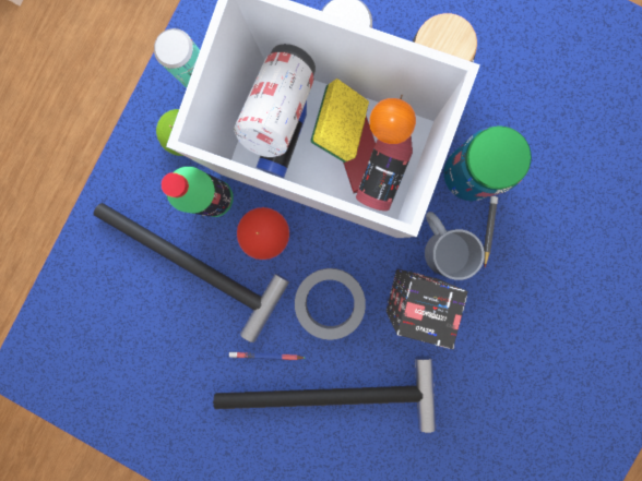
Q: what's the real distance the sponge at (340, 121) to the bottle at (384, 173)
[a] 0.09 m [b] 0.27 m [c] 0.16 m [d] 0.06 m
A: [a]
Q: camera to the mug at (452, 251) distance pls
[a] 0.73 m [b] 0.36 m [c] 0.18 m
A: [a]
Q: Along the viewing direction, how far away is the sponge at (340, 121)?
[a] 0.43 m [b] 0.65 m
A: [b]
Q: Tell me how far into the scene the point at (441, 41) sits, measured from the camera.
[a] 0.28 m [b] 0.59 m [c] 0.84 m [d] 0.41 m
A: [b]
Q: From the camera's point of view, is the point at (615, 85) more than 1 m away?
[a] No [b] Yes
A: [a]
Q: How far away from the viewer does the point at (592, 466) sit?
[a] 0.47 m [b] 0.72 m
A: [b]
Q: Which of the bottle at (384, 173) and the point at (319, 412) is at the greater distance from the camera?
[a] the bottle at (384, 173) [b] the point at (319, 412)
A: [b]
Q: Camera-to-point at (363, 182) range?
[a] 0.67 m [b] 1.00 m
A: [a]
